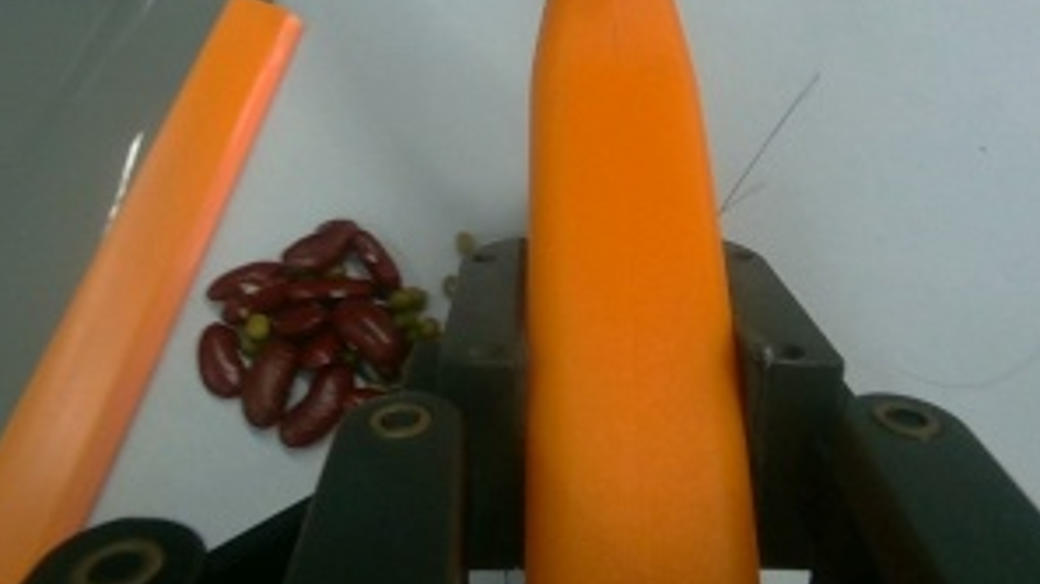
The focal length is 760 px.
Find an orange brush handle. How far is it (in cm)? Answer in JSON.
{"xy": [639, 543], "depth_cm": 7.2}
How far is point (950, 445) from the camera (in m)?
0.067
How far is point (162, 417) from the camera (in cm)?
14.0
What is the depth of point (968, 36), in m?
0.201
